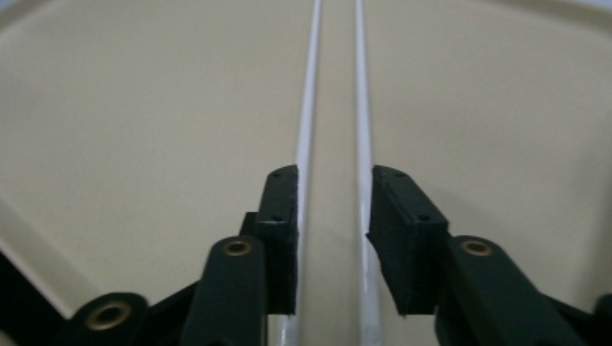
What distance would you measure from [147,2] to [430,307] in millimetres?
268

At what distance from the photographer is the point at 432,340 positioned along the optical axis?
0.12 m

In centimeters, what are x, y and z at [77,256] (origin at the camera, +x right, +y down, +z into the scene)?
(-10.1, 3.7, 14.8)

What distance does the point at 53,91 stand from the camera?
204 millimetres

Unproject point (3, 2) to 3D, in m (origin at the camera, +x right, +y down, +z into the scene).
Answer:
(-0.234, -0.132, 0.261)

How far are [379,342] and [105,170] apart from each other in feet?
0.49

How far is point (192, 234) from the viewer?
5.77 inches

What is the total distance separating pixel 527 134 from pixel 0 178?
0.26 meters

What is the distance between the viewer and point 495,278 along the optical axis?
0.06m

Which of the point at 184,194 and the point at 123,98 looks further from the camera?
the point at 123,98

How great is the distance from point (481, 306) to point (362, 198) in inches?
3.63

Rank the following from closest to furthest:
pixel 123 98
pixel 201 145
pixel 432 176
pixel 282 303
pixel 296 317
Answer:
pixel 282 303, pixel 296 317, pixel 432 176, pixel 201 145, pixel 123 98

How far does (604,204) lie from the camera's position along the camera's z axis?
133mm

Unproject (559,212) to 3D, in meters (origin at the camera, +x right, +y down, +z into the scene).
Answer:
(0.101, 0.016, 0.134)

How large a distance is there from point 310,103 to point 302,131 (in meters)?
0.02

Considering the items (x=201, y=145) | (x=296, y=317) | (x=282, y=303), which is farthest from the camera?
(x=201, y=145)

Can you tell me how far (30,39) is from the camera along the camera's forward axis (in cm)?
23.4

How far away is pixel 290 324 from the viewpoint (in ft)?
0.39

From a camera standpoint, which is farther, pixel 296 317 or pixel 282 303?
pixel 296 317

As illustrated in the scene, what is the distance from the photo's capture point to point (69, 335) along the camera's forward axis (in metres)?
0.05

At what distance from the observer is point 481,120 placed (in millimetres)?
160

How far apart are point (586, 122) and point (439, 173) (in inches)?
2.89

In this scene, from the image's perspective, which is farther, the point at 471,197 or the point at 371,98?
the point at 371,98
